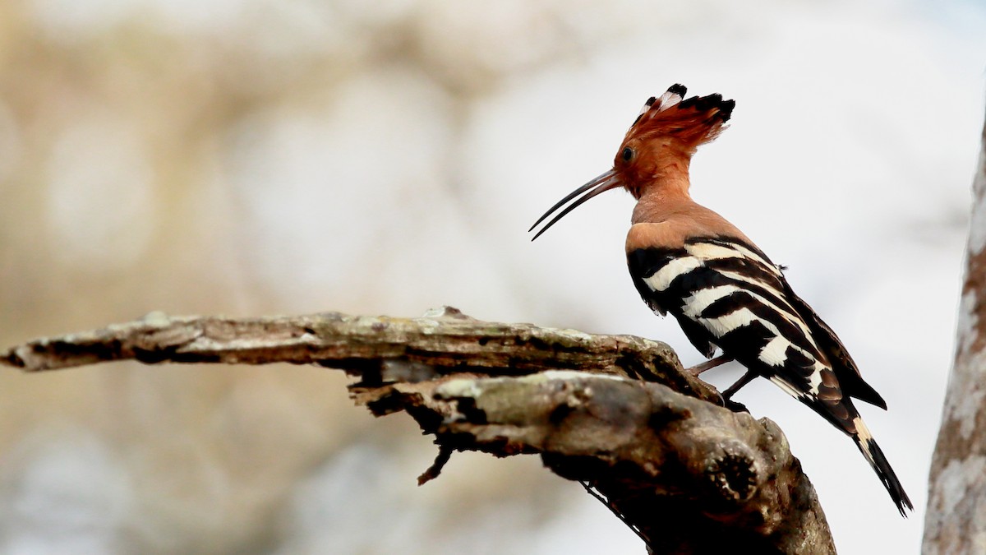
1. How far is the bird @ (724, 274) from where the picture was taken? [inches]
Depth: 26.9 inches.
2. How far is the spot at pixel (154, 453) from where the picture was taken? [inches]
Depth: 35.3 inches.
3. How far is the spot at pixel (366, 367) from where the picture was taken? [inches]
Depth: 19.3 inches.
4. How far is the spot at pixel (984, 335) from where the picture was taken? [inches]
Depth: 17.9 inches.
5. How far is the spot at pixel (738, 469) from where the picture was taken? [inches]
Depth: 19.8 inches.
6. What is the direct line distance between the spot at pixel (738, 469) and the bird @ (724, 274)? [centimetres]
About 19.4 centimetres, straight-line.
